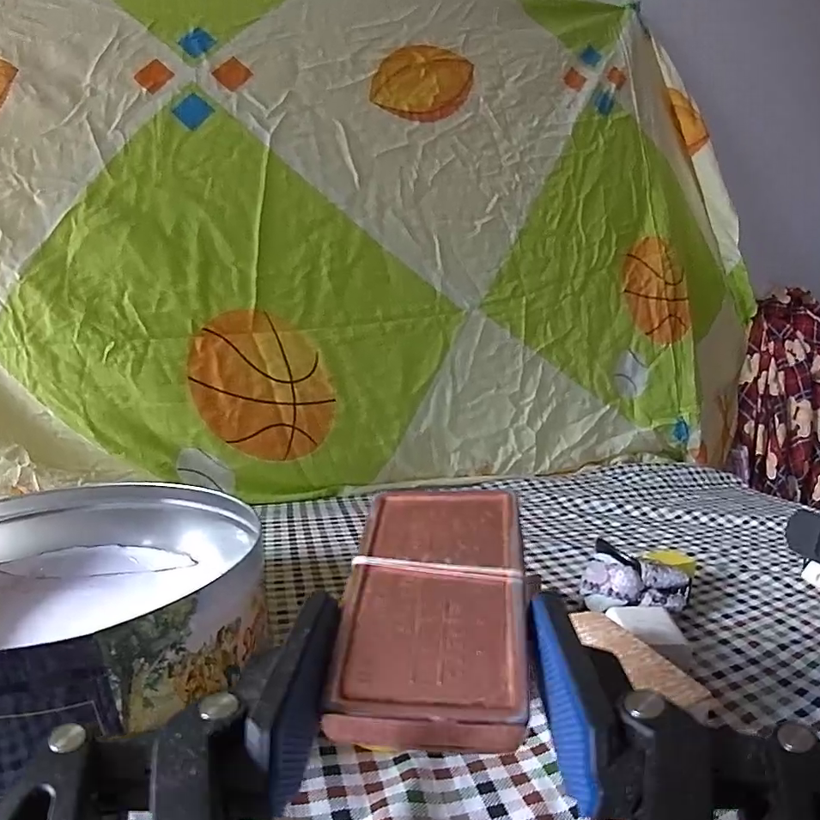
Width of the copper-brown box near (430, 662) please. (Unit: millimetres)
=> I'd say 41 millimetres.
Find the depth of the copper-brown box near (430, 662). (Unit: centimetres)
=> It's about 10.5 centimetres away.
